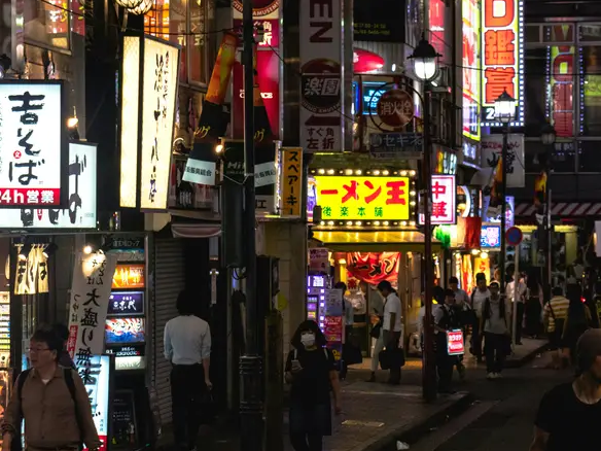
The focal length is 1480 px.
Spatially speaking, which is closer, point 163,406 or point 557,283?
point 163,406

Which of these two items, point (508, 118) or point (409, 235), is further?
point (508, 118)

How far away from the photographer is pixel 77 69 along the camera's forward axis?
18.9 metres

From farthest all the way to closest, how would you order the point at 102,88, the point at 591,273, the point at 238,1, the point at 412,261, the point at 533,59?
the point at 533,59
the point at 591,273
the point at 412,261
the point at 238,1
the point at 102,88

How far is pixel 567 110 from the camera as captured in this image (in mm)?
64809

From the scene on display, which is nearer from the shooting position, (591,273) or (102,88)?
(102,88)

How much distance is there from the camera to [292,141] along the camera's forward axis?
30.0 meters

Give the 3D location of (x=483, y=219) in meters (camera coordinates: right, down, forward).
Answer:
(6.17, -0.19, 49.88)

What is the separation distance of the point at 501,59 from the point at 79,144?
100 ft

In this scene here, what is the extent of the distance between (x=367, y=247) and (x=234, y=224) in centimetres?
1588

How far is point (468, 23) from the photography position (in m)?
44.5

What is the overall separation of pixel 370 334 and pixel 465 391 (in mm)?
7356

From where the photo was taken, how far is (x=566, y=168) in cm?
6457

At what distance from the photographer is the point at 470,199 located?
4578cm

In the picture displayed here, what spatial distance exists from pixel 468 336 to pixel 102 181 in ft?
82.6

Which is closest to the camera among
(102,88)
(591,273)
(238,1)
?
(102,88)

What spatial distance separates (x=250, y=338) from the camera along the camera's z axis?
54.1 feet

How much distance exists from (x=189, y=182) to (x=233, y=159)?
4260 mm

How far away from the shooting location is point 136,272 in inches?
767

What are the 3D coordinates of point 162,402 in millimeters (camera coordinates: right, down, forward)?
(-2036, 2598, 21921)

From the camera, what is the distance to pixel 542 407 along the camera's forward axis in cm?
860

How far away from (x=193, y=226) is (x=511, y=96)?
24.7 meters

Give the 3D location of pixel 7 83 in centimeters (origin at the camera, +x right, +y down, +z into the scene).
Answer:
(-297, -143, 1513)
